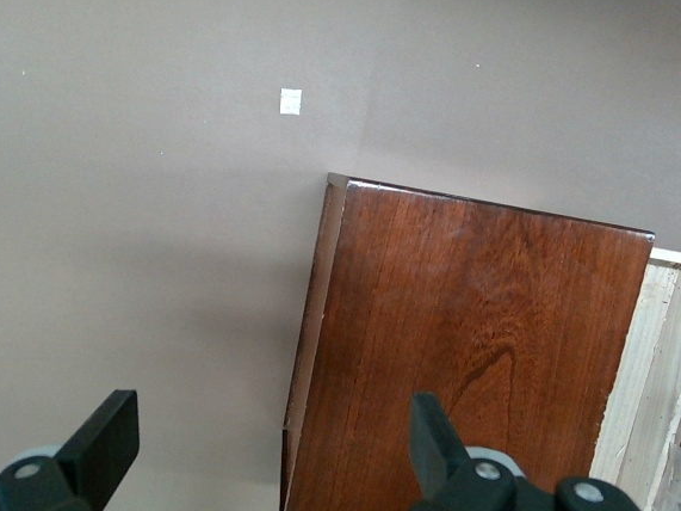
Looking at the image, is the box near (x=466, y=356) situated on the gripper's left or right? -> Right!
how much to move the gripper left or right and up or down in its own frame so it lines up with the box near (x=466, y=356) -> 145 millimetres right, 61 millimetres down
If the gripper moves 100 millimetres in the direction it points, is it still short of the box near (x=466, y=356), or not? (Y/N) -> Y
